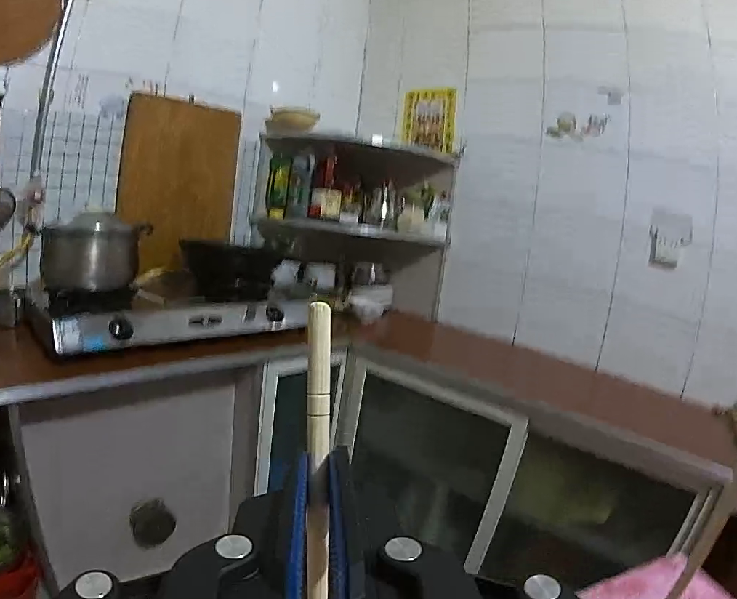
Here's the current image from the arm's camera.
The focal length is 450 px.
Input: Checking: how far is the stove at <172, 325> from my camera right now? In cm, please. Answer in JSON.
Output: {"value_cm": 90.5}
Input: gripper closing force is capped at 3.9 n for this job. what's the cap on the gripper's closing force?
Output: it's capped at 3.9 n.
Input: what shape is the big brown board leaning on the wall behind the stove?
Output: roughly rectangular
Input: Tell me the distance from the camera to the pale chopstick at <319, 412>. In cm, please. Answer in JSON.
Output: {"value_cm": 11.9}
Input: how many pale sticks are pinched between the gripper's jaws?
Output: there's just one.
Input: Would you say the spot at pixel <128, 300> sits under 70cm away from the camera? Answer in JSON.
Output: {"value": false}
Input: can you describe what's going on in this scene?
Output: it's a kitchen corner with tiled walls, a brown counter and glass-fronted cabinets underneath. there's cookware on a gas stove to the left and a corner shelf full of bottles. in the foreground, a gripper is holding a pale wooden stick upright.
